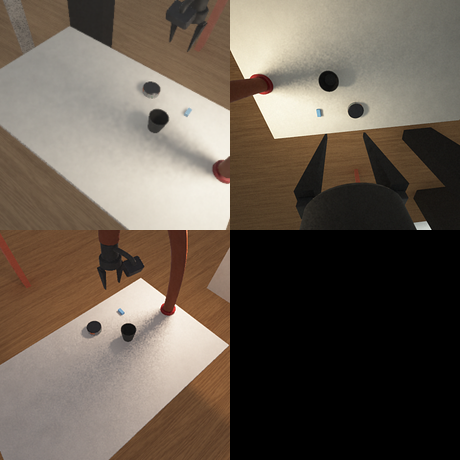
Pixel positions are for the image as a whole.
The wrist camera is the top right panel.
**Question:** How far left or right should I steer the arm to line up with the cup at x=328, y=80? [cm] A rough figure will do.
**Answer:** About 6 cm left.

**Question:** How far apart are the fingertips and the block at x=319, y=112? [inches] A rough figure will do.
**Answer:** I estimate 15 in.

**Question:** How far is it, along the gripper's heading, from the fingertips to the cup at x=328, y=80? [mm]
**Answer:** About 359 mm.

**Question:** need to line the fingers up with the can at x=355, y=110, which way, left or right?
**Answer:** Going by the photo, right.

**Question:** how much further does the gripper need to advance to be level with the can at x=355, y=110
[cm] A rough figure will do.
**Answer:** About 33 cm, forward only.

